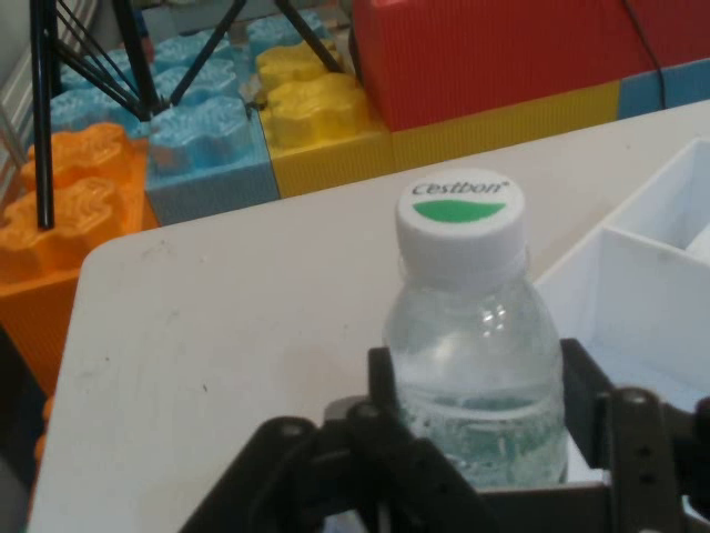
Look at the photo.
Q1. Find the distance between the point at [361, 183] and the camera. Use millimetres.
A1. 531 mm

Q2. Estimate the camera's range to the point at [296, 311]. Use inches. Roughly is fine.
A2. 17 in

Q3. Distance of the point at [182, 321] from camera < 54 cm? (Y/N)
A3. Y

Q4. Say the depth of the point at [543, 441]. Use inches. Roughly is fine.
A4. 7 in

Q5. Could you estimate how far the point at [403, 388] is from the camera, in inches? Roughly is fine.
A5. 7 in

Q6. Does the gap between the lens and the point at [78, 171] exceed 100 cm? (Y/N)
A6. N

